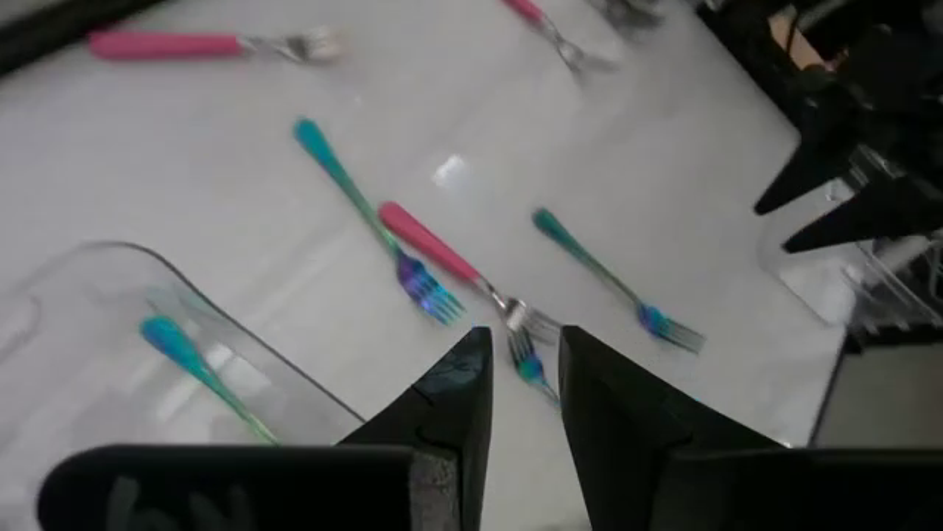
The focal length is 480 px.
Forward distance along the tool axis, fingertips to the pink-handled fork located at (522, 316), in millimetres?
283 millimetres
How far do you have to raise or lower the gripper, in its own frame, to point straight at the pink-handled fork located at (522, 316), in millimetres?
down: 125 millimetres
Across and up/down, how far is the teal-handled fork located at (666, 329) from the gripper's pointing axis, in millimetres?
right: 178 millimetres and down: 161 millimetres
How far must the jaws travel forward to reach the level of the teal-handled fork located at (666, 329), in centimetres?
33 centimetres
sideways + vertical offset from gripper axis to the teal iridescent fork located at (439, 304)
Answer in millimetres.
left: 40 millimetres and down: 102 millimetres
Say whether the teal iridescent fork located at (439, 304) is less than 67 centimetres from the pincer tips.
yes
